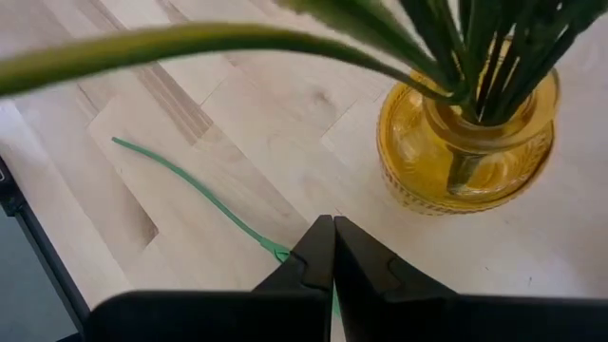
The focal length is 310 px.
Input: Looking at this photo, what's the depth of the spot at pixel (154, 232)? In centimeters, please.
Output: Looks like 24.6 centimeters.
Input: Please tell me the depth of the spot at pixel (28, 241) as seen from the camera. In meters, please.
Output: 0.278 meters, roughly.
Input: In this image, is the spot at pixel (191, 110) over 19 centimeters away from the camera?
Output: Yes.
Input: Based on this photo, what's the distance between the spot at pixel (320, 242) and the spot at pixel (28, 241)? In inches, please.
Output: About 13.0 inches.
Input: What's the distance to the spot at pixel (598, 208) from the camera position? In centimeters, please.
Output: I'd say 17.2 centimeters.
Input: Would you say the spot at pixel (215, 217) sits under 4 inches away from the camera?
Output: No.
